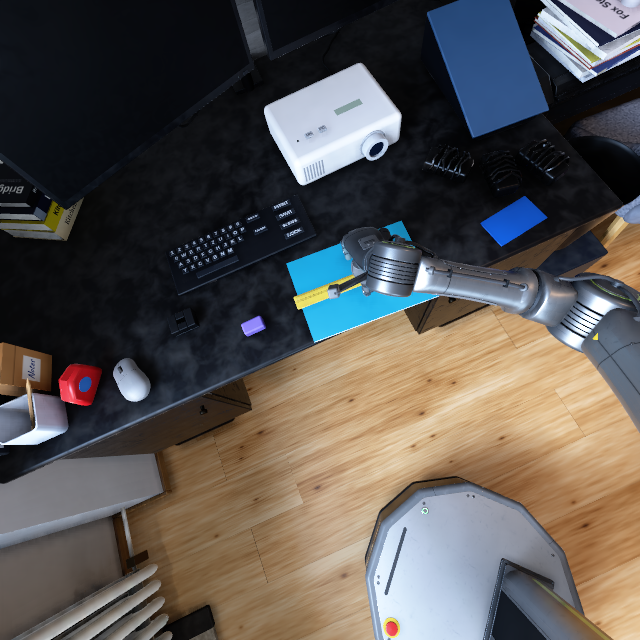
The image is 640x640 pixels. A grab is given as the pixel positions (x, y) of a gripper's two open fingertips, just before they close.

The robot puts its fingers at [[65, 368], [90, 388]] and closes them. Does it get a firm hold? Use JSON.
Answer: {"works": true}

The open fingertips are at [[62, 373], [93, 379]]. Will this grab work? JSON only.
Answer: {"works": true}

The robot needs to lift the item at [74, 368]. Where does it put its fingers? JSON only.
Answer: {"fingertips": [[70, 404], [80, 362]]}

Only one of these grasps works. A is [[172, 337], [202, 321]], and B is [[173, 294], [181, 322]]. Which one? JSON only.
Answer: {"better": "A", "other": "finger_hits_object"}

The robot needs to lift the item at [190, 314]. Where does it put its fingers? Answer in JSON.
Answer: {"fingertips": [[180, 309], [187, 338]]}

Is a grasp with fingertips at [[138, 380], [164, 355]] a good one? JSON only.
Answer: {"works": false, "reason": "finger_hits_object"}

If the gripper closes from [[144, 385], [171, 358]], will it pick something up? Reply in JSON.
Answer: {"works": false, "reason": "finger_hits_object"}

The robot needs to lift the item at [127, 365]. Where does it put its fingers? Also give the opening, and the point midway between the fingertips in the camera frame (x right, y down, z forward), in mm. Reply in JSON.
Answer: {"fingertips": [[127, 401], [142, 362]], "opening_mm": 90, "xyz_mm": [-419, 140, 809]}

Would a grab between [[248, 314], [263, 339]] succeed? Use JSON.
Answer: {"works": true}

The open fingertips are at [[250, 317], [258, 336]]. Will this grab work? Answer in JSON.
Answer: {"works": true}

